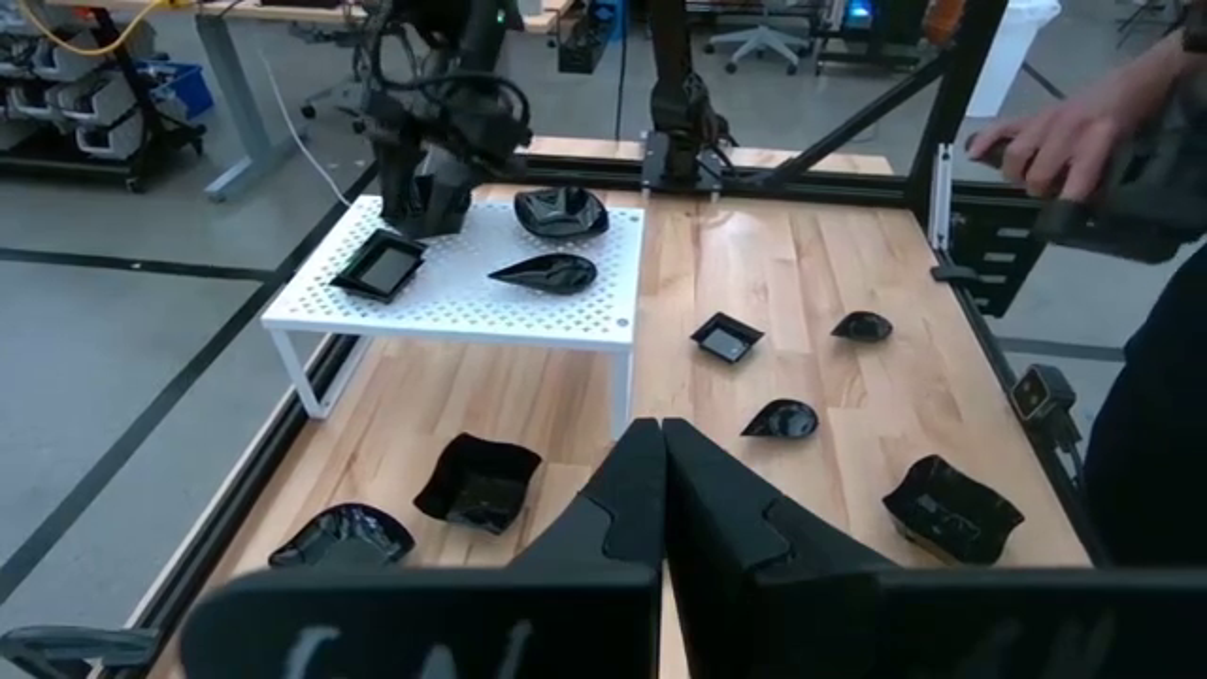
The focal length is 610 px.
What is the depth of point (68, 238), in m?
2.33
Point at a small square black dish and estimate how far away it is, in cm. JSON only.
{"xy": [953, 515], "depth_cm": 50.1}
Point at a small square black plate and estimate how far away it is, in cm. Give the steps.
Position in the image: (727, 338)
Opposite edges: (704, 326), (748, 348)
Apparent span = √((748 - 704)² + (348 - 326)²) = 49 px
True span ≈ 5.6 cm
Depth = focal length × true span / apparent span = 610 × 5.6 / 49 = 69.7 cm
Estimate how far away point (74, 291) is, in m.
2.08
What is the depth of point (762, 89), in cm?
346.6
